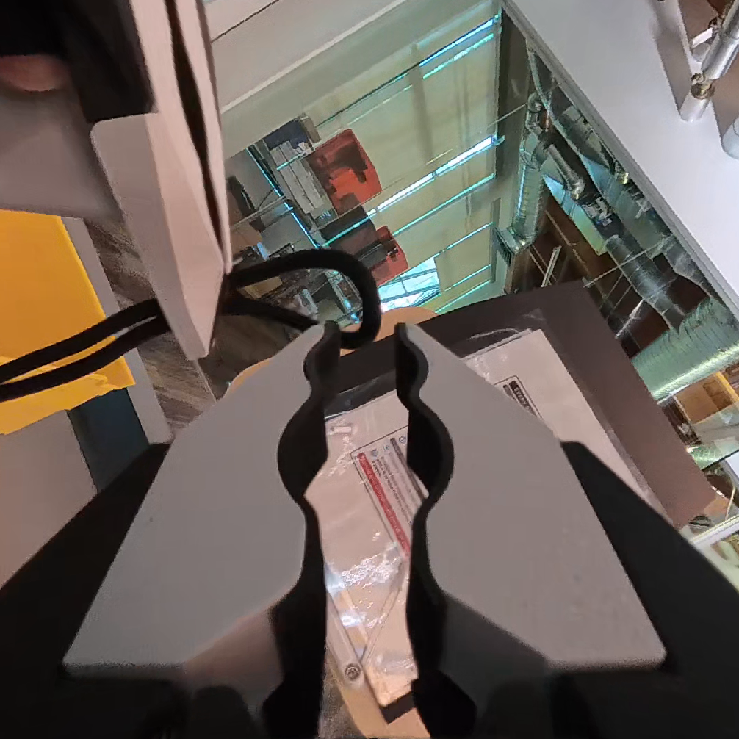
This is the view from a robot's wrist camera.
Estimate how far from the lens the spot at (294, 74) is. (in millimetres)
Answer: approx. 3493 mm
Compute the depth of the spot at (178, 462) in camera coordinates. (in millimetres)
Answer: approx. 91 mm
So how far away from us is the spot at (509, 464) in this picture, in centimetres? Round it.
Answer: approx. 9 cm
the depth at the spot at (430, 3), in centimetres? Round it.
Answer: approx. 343 cm
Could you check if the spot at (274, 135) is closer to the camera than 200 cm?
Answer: no
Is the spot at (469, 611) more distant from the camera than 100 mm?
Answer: no
